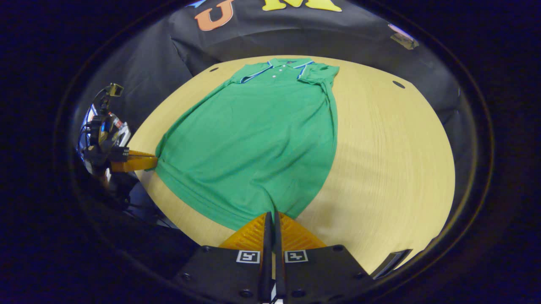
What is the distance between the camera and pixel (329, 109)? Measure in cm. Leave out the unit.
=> 21.8
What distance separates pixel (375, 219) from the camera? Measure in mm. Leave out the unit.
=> 111
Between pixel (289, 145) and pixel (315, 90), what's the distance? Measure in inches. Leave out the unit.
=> 7.1
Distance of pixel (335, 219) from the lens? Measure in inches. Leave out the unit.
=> 5.0
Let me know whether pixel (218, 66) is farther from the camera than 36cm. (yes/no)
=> Yes.
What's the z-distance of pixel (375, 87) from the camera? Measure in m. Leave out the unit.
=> 0.249
